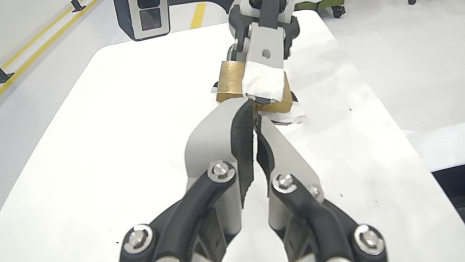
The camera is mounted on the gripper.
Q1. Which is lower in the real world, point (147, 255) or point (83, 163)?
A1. Point (83, 163)

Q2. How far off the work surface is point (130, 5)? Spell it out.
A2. Twenty-two centimetres

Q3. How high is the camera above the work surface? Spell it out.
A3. Twenty-seven centimetres

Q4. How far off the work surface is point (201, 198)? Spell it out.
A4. Twenty centimetres

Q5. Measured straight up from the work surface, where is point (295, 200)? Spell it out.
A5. Nineteen centimetres

